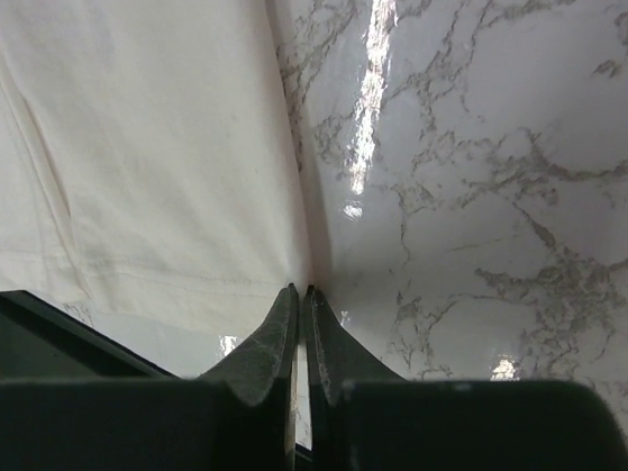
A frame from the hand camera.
the spot at pixel 248,54 vs the spot at pixel 531,39 farther:
spot at pixel 248,54
camera-to-spot at pixel 16,332 distance (inches):
11.4
range to the spot at pixel 624,299 (inches):
4.2
